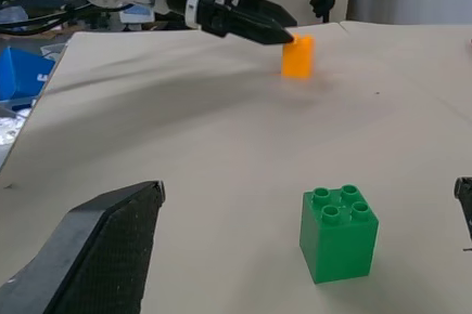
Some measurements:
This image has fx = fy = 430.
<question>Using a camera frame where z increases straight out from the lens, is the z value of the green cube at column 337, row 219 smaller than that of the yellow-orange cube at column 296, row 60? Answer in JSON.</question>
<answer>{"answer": "yes"}</answer>
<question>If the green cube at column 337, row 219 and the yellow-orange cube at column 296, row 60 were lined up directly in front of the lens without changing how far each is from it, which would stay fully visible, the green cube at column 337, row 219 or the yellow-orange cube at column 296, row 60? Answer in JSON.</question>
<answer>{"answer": "the green cube"}</answer>
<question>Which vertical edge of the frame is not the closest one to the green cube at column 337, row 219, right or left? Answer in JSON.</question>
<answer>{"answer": "left"}</answer>
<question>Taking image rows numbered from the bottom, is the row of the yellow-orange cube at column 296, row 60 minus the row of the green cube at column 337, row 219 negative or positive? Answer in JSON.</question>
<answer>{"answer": "positive"}</answer>
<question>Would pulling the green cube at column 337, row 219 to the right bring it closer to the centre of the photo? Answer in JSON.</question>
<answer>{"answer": "no"}</answer>
